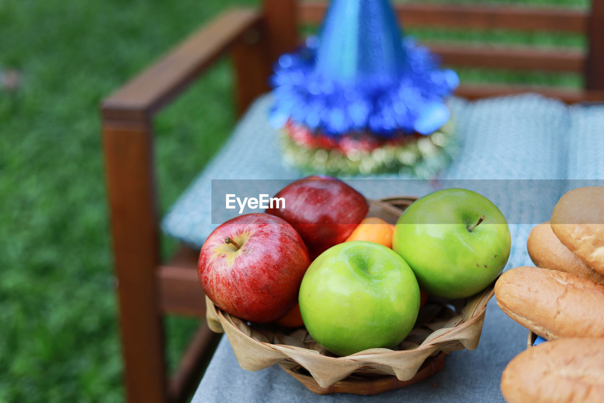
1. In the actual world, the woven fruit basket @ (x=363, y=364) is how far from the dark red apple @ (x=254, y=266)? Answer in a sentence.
distance from the woven fruit basket @ (x=363, y=364) to the dark red apple @ (x=254, y=266) is roughly 9.7 cm
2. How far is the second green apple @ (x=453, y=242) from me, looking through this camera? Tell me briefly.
The depth of the second green apple @ (x=453, y=242) is 57.1 cm.
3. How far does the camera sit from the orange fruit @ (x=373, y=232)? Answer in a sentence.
In this image, the depth of the orange fruit @ (x=373, y=232) is roughly 62.4 cm.
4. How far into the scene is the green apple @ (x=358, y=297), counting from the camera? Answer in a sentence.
The green apple @ (x=358, y=297) has a depth from the camera of 54.4 cm.
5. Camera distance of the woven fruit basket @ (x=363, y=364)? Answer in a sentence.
By my estimate, the woven fruit basket @ (x=363, y=364) is 53.3 cm from the camera.
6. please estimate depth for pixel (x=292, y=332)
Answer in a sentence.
From where the picture was taken, pixel (x=292, y=332) is about 61.7 cm away.
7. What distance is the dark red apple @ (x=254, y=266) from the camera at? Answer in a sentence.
Measured from the camera, the dark red apple @ (x=254, y=266) is 57.2 cm away.
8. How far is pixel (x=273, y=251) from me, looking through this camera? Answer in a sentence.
From the viewpoint of this photo, pixel (x=273, y=251) is 57.7 cm away.
